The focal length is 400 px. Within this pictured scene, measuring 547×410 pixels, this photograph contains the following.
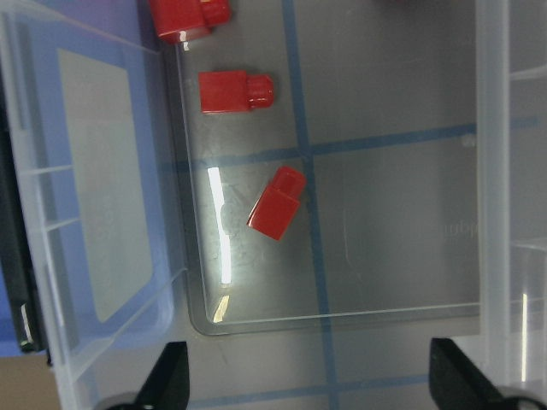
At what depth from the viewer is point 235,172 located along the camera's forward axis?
0.350 m

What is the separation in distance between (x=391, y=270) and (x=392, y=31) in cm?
20.8

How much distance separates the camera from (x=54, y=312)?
0.644 feet

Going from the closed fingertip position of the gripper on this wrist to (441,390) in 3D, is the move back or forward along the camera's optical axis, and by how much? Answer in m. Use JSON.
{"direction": "back", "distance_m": 0.025}

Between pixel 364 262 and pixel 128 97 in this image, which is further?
pixel 364 262

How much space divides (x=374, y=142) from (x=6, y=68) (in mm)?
266

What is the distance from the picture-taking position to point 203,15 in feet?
0.978

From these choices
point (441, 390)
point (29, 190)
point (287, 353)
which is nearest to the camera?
point (441, 390)

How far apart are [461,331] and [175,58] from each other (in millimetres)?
360

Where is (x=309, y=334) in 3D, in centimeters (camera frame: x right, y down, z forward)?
(3.2, 12.2, 37.8)

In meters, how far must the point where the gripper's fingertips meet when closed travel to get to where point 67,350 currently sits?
0.125

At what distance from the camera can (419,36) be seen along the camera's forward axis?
32.8 cm

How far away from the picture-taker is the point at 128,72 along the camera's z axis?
276 millimetres

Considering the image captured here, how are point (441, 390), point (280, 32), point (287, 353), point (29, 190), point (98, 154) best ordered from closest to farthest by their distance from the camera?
point (441, 390), point (29, 190), point (98, 154), point (280, 32), point (287, 353)

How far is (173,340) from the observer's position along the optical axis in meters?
0.343

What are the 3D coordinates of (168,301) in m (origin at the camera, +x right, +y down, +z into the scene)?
(-0.089, 0.079, 0.331)

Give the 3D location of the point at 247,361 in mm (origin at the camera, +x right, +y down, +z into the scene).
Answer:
(-27, 150, 384)

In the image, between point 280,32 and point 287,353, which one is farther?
point 287,353

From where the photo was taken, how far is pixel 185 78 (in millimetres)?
334

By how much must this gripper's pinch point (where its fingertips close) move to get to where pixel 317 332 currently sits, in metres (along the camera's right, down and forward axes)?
(0.027, 0.063, 0.218)

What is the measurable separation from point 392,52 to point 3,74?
27.6 centimetres

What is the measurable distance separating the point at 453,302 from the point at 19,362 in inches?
16.67

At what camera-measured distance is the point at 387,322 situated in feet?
1.233

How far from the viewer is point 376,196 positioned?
1.160ft

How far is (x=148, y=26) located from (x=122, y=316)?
0.724 feet

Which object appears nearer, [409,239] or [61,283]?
[61,283]

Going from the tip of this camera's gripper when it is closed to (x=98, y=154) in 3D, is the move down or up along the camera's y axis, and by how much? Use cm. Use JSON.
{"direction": "up", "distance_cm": 8.8}
